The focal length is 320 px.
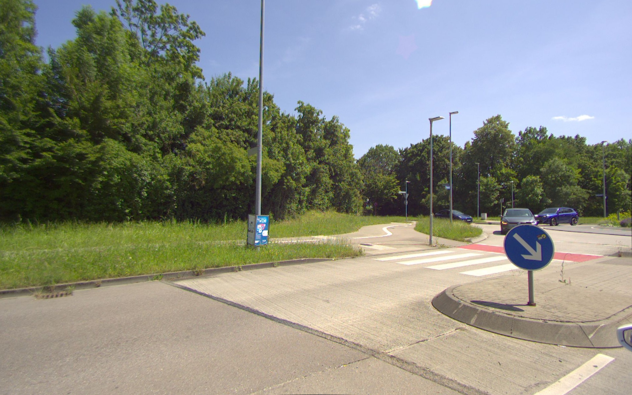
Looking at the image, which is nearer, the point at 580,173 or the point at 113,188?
the point at 113,188

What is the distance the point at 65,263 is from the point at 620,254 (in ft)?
47.4

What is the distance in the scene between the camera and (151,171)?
54.3ft

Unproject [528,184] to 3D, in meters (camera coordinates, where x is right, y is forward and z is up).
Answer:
(34.02, 52.53, 2.47)

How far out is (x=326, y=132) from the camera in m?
32.1

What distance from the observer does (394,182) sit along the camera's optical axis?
256 feet

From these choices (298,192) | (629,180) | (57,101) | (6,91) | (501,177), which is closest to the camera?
(6,91)

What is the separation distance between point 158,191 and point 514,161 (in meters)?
69.8

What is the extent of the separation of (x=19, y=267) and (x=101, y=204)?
1009cm

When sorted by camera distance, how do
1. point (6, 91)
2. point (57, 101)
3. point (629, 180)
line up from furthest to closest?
1. point (629, 180)
2. point (57, 101)
3. point (6, 91)

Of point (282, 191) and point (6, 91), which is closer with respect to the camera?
point (6, 91)

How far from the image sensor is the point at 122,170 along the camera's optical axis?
16254 millimetres

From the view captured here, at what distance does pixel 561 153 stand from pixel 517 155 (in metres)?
10.4

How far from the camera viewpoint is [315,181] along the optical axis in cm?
2671

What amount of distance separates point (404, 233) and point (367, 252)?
6.81 meters

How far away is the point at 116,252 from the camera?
26.1ft

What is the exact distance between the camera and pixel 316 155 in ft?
97.1

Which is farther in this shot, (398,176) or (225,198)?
(398,176)

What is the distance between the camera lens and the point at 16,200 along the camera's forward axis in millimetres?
14365

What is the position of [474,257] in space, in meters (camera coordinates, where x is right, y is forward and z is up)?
(4.61, 9.55, -1.62)

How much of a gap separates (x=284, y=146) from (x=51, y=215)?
12771mm

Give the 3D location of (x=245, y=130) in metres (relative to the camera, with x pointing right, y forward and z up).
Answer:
(-5.28, 23.28, 4.79)

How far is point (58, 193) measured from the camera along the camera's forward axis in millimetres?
14465
